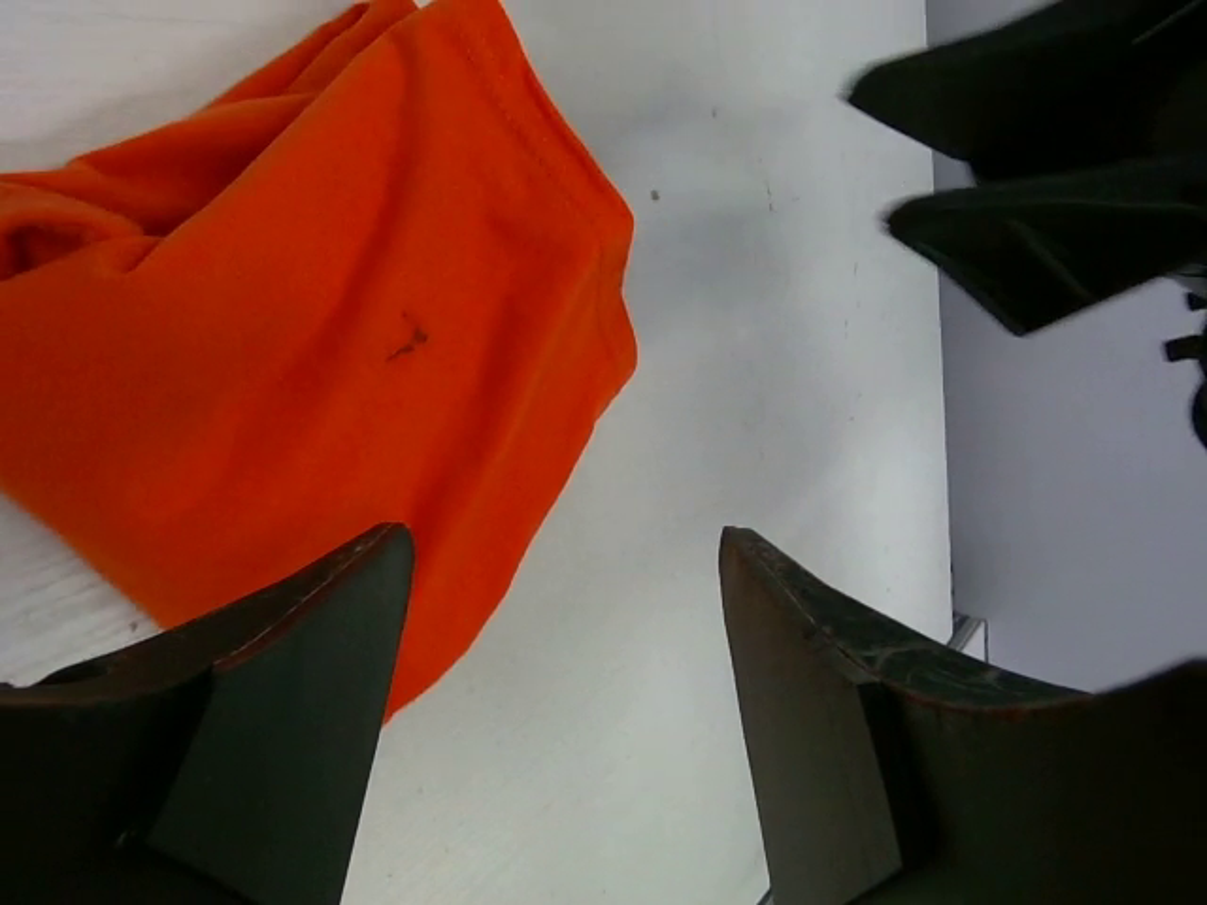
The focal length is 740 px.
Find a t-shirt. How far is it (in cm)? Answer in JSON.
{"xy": [321, 359], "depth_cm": 21.5}
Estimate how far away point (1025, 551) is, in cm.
76.9
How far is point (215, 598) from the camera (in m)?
0.203
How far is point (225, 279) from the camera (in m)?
0.192
